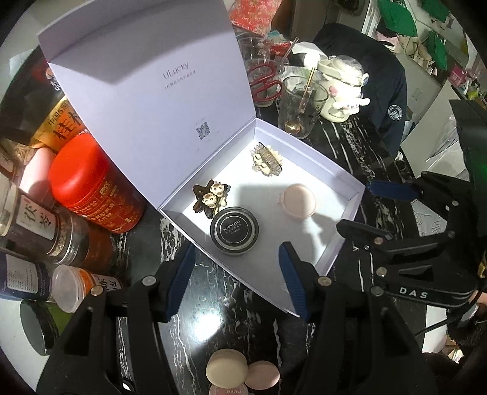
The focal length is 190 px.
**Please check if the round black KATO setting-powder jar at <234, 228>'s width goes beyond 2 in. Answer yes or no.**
Yes.

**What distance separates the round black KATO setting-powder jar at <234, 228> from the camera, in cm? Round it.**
25 cm.

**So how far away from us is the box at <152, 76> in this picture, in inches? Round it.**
6 in.

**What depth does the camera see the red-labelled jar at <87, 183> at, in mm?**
160 mm.

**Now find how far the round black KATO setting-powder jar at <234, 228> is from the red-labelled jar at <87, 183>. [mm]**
196 mm.

